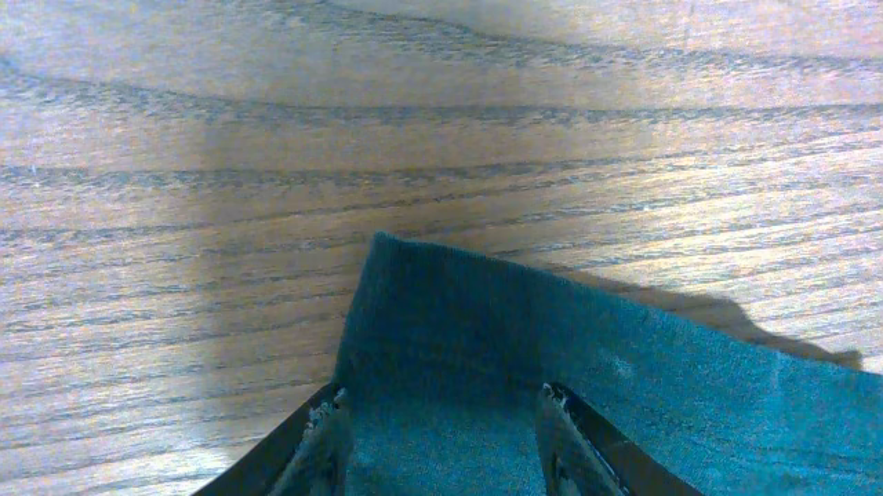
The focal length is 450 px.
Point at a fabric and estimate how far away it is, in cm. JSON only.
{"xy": [755, 419], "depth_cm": 10.5}
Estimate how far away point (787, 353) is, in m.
0.11
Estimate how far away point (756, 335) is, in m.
0.11
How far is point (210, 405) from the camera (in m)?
0.10
